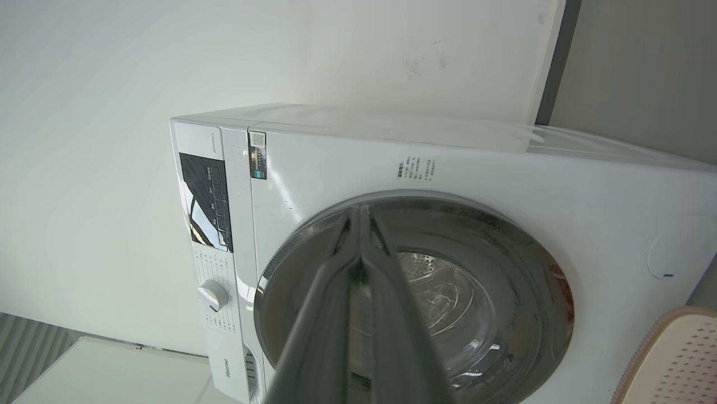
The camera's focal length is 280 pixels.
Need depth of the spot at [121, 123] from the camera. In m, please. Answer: 0.984 meters or so.
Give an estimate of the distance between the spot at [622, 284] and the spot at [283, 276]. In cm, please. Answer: Around 51.1 centimeters.
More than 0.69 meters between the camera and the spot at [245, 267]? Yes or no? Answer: no
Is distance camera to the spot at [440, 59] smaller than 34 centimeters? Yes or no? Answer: no
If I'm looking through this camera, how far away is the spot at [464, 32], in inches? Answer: Looks like 31.8 inches.
